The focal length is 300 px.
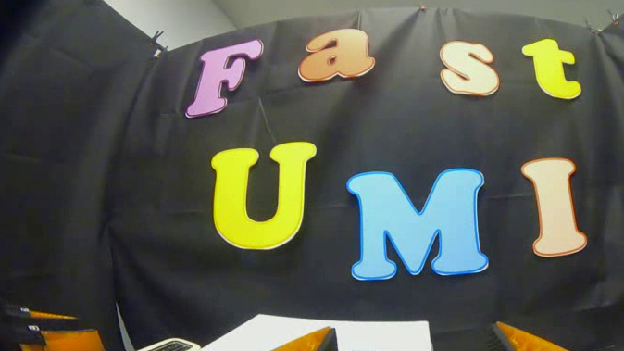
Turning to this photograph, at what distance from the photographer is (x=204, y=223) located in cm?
79.1

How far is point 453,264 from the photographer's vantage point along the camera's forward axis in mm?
626

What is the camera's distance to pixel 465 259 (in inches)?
24.36

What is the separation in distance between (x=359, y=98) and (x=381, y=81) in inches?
3.51

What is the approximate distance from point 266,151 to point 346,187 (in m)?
0.244

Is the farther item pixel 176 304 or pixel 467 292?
pixel 176 304

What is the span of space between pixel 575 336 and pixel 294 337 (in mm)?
721

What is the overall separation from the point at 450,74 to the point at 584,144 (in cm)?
46.4

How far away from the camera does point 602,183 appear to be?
20.26 inches

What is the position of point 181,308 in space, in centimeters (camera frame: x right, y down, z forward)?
(-43.9, 42.7, 76.4)

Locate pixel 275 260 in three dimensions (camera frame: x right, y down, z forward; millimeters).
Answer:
(-104, 242, 734)

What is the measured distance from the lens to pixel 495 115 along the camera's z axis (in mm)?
681

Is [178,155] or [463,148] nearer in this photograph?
[463,148]

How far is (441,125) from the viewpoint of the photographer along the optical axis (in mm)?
713

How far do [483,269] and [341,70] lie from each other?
28.45 inches

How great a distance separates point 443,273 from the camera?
2.061ft

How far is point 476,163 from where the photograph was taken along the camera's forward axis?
2.195 feet

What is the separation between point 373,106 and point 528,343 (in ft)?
2.456

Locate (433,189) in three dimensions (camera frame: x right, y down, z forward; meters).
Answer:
(0.299, 0.037, 0.683)

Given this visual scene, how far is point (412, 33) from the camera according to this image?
31.65 inches
